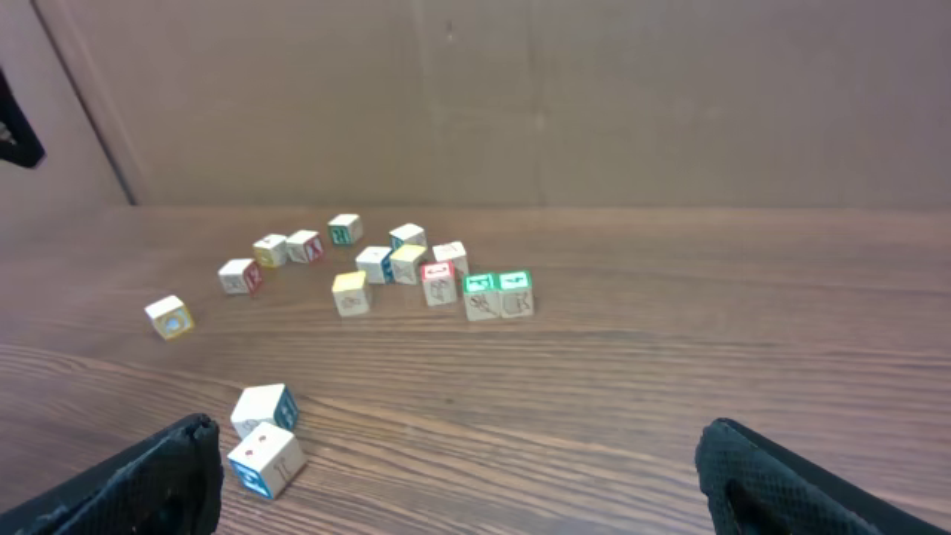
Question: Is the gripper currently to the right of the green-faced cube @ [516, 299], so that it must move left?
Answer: no

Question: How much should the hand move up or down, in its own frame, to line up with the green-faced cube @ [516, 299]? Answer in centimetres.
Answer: down: 13.3 cm

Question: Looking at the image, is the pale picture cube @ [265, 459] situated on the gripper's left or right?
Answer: left

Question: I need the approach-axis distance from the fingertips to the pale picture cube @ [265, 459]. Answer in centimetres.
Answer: around 14.5 cm

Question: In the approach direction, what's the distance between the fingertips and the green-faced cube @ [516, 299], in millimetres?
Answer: around 305 mm

